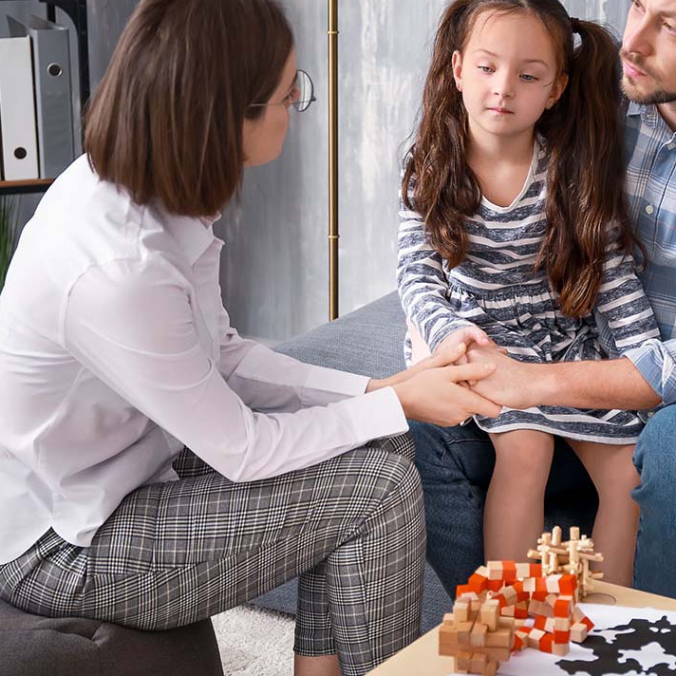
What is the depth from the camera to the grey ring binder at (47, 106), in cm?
288.5
